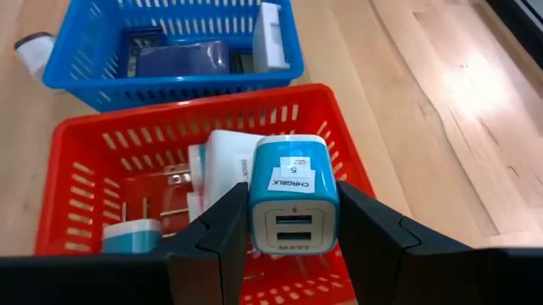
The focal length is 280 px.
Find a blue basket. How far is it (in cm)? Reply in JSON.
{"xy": [195, 20], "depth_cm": 23.9}
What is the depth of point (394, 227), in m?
0.07
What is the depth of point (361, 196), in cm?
9.0
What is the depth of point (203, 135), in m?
0.18
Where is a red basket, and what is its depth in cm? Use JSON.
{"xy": [114, 149], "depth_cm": 16.8}
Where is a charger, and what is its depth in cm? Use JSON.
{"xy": [293, 193], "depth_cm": 8.9}
